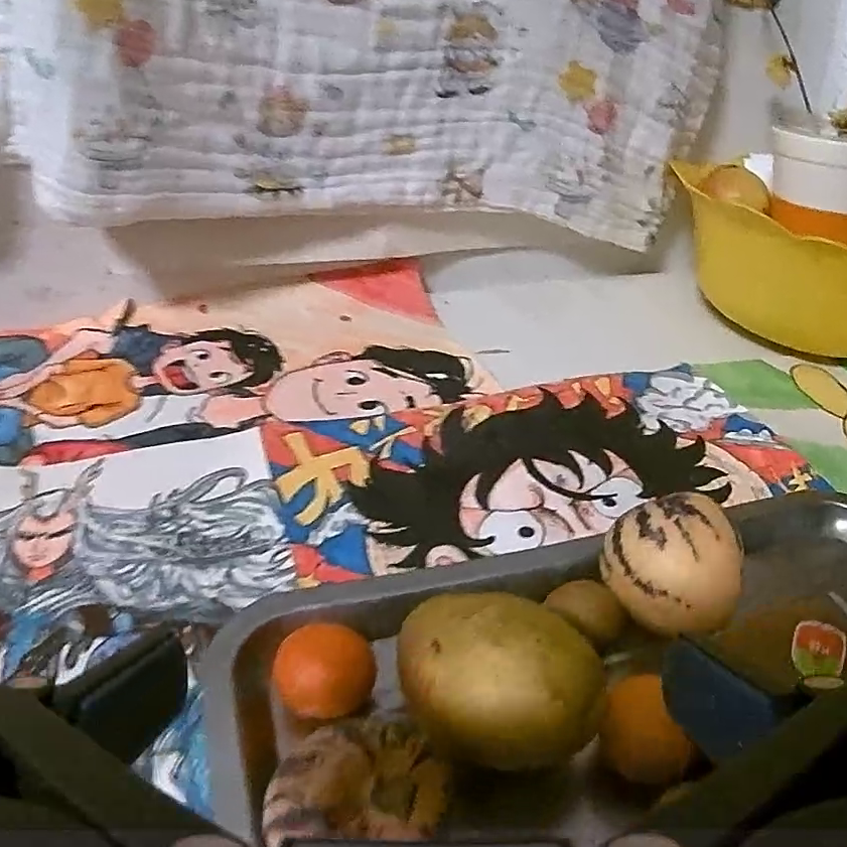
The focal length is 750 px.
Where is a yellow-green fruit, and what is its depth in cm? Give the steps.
Position in the image: (505, 683)
Endpoints: (401, 682), (604, 682)
Apparent size = 604 - 401 = 203 px
Real size: about 5.8 cm
Distance = focal length * real size / apparent size = 750 * 5.8 / 203 = 21.4 cm
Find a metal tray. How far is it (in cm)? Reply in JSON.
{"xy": [834, 560], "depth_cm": 29.8}
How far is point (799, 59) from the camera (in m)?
0.508
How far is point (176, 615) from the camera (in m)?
0.268
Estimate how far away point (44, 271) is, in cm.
43.3
